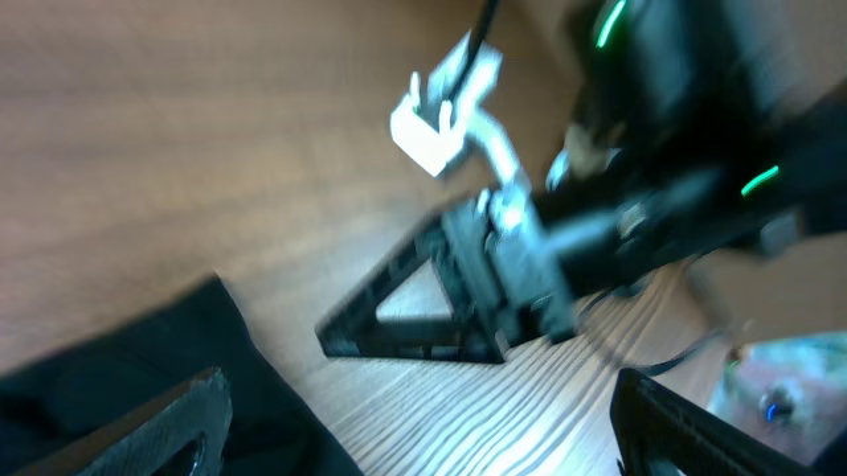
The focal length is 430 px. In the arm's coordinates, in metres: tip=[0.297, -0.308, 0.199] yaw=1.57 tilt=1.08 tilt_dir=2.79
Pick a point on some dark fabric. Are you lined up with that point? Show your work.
Dark fabric: pixel (66, 396)
Going straight down, the gripper lands at: (220, 444)
Error right in the picture ≈ -0.080 m
Error up in the picture ≈ 0.018 m
Picture right, in the arm's axes = (cos(yaw), sin(yaw)) = (cos(1.57), sin(1.57)) = (0.001, 1.000)
Picture up, in the arm's axes = (-sin(yaw), cos(yaw)) = (-1.000, 0.001)
Move = error right × picture right + error up × picture up = -0.080 × (0.001, 1.000) + 0.018 × (-1.000, 0.001) = (-0.018, -0.080) m
New position = tip + move = (0.297, -0.308) + (-0.018, -0.080) = (0.279, -0.388) m
Distance to move = √((-0.018)² + (-0.080)²) = 0.082 m
Lined up (within 0.02 m)? 0.082 ≥ 0.02, so no
